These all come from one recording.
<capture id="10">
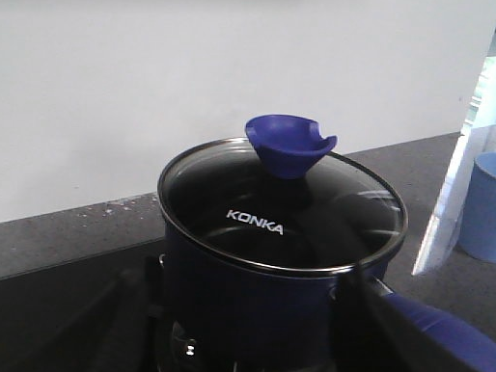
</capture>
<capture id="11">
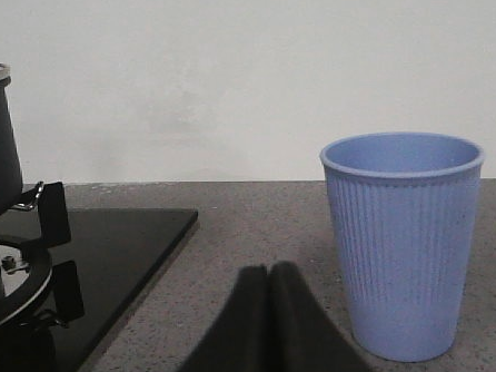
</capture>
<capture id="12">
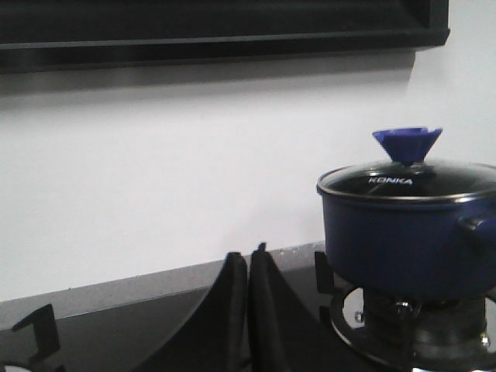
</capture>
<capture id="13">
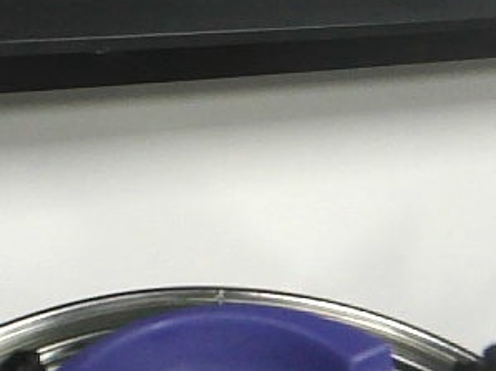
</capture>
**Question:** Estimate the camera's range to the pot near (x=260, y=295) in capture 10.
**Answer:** 27.3 centimetres or so.

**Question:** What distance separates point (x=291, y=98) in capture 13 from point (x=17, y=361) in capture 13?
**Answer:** Close to 35.8 centimetres.

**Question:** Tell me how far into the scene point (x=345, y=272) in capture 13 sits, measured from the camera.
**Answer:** 50.5 centimetres.

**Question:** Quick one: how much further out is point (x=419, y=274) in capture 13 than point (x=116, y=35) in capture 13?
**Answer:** Looks like 19.0 centimetres.

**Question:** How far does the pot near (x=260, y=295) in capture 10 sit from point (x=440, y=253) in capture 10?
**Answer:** I get 32.8 centimetres.

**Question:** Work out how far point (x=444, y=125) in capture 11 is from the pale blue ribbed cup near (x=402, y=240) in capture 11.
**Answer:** Estimated: 31.3 centimetres.

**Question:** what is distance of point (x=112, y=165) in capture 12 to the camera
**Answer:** That's 54.3 centimetres.

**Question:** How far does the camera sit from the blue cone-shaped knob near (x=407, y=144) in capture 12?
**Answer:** Around 33.6 centimetres.

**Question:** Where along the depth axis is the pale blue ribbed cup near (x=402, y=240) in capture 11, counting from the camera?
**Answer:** The pale blue ribbed cup near (x=402, y=240) in capture 11 sits about 25.5 centimetres away.

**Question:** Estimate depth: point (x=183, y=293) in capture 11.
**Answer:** 37.7 centimetres from the camera.

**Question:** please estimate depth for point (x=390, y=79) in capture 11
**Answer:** Approximately 52.7 centimetres.

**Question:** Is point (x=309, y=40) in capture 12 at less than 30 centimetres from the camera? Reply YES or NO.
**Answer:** NO.

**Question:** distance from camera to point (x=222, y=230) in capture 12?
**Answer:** That's 59.9 centimetres.

